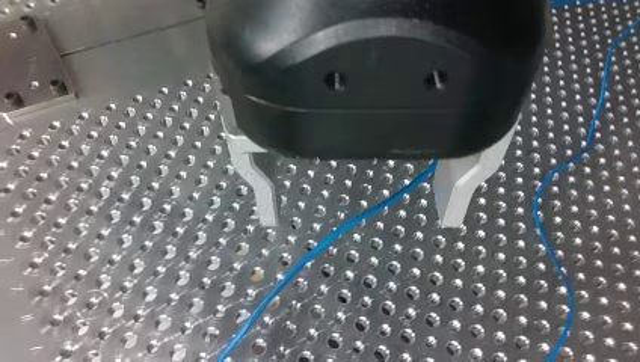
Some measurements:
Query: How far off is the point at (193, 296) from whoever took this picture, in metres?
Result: 0.275m.
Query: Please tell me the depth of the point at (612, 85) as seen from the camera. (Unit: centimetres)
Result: 43.1cm.
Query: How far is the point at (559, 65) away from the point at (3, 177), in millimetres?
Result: 467mm.
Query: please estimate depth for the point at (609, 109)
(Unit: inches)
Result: 16.3in.
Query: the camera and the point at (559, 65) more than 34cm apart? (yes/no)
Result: Yes.
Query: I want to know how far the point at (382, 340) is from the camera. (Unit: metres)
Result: 0.275m.
